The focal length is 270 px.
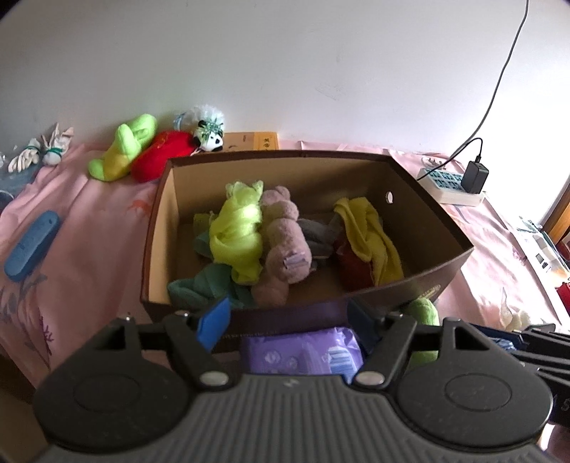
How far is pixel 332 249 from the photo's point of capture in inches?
12.92

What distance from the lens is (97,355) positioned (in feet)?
0.194

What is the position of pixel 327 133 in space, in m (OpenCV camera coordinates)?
(0.085, -0.258, 0.625)

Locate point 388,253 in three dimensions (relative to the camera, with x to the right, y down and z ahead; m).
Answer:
(0.123, 0.023, 0.330)

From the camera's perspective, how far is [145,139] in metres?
0.473

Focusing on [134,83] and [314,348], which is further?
[134,83]

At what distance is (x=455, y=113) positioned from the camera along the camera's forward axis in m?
0.599

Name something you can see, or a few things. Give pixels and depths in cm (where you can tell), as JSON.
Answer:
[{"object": "brown cardboard box", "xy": [409, 281], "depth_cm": 20.4}, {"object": "teal cloth", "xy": [200, 285], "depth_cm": 25.2}, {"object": "red plush", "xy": [167, 153]}, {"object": "yellow cloth", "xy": [371, 235], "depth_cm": 34.8}, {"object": "purple pack", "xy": [303, 352], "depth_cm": 19.8}, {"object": "pink plush", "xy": [285, 242], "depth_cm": 25.3}]

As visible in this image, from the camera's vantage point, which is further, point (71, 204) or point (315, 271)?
point (71, 204)

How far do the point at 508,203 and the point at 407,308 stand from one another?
41.75 inches

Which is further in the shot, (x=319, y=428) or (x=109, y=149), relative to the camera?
(x=109, y=149)

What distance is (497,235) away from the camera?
45.5 cm

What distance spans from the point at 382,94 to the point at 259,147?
33.3 centimetres

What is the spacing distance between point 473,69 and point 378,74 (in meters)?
0.310

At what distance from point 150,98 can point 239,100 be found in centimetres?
21.4

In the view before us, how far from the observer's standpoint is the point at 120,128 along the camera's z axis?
1.266 feet

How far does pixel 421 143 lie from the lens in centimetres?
66.5

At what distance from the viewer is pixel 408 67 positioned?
509 millimetres
